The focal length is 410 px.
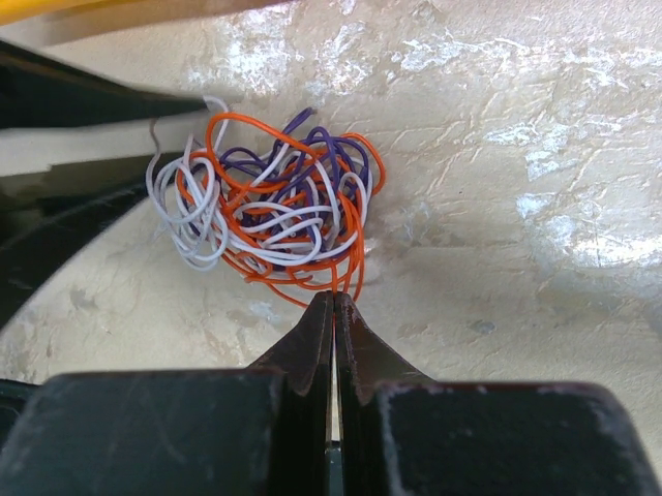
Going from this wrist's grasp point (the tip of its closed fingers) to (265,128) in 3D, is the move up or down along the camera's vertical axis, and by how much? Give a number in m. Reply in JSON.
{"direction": "up", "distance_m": 0.066}

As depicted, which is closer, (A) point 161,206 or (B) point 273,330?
(A) point 161,206

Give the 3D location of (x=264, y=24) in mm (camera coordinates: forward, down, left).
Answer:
(172, -98, 32)

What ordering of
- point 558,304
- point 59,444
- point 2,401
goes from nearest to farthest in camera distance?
1. point 59,444
2. point 558,304
3. point 2,401

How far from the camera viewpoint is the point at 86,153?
0.735 ft

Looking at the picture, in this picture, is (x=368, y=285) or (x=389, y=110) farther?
(x=368, y=285)

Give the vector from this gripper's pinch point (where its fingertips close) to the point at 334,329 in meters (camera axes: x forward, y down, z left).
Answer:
(-0.041, 0.002, 0.000)

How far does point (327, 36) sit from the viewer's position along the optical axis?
16.5 cm

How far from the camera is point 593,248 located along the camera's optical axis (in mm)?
151

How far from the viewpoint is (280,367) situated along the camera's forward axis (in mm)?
80

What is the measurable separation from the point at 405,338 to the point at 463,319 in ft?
0.091

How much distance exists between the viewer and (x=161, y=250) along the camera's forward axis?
22.3cm

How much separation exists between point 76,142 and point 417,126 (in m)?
0.189

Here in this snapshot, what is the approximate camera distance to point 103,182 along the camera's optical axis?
5.72 inches

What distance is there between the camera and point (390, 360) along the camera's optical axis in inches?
3.31

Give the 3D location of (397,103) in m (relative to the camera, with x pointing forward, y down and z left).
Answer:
(0.162, -0.060, -0.023)

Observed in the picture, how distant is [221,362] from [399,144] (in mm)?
153

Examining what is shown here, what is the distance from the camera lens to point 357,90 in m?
0.166

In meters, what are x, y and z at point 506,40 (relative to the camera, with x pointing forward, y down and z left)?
(0.144, -0.076, -0.060)

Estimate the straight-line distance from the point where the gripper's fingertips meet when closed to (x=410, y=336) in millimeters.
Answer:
53

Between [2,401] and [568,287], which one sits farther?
[2,401]

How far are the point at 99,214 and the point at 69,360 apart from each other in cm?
19.3

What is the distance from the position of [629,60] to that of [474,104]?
0.050m

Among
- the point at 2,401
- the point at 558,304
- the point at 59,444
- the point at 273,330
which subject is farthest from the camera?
the point at 2,401

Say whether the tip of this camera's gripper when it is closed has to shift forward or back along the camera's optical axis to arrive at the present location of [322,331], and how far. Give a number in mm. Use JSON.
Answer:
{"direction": "back", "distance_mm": 47}

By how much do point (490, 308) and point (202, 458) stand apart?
0.159 m

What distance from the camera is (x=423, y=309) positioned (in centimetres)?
18.0
